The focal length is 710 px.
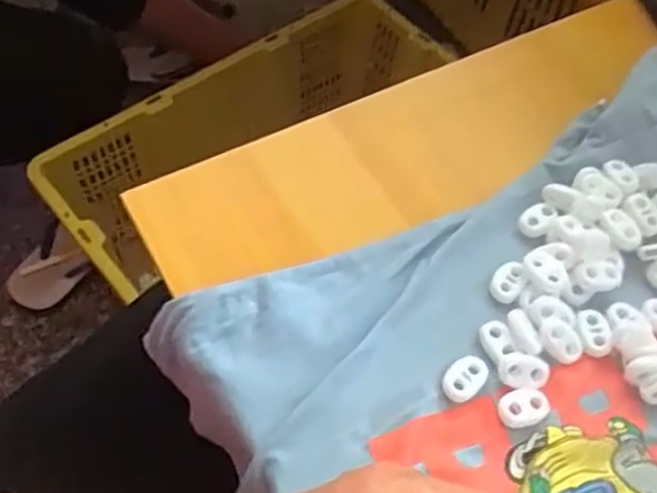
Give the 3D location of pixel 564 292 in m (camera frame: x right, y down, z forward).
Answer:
(0.111, 0.022, 0.332)

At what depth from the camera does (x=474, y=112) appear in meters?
0.405

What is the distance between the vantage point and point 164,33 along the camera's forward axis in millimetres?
1074

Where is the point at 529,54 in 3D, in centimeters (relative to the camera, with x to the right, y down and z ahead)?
(11.7, -11.2, 41.4)

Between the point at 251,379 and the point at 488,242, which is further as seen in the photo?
the point at 488,242

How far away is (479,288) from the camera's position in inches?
13.41

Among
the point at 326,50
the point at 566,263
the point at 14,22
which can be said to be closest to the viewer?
the point at 566,263

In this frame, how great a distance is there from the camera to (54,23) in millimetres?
780

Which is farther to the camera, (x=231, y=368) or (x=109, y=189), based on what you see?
(x=109, y=189)

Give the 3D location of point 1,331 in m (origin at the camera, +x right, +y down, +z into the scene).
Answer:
(-0.409, 0.106, 0.889)

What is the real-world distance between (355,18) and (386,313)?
0.658 meters

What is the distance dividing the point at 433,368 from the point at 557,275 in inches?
2.89

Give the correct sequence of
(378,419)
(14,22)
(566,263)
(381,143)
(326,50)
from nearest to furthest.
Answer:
(378,419), (566,263), (381,143), (14,22), (326,50)

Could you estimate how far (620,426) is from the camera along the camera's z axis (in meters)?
0.307

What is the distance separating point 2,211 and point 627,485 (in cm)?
85.9

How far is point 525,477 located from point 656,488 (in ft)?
0.181

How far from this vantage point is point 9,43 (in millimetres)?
754

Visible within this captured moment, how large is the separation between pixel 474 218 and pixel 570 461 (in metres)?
0.123

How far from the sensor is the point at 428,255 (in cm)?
34.5

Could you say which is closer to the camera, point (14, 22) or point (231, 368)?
point (231, 368)

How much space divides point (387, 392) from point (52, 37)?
63.5cm

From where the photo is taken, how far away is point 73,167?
750mm

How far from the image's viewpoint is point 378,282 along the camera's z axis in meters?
0.336
